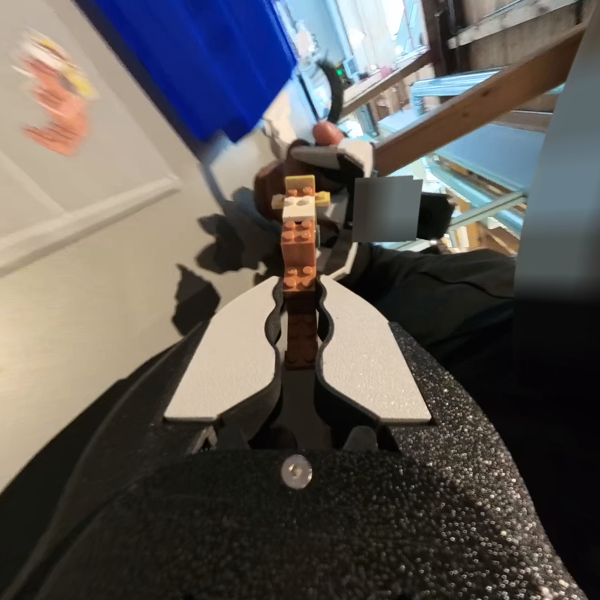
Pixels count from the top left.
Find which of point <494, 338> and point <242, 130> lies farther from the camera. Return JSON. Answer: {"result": "point <494, 338>"}
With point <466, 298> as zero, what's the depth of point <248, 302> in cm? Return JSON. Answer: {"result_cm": -25.9}
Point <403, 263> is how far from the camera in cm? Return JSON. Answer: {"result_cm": 46.1}
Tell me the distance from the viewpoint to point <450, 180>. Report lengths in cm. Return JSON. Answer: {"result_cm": 414.2}
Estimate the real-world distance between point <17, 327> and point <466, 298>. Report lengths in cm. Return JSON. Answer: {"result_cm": 43.6}
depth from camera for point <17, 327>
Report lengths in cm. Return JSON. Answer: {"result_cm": 8.3}
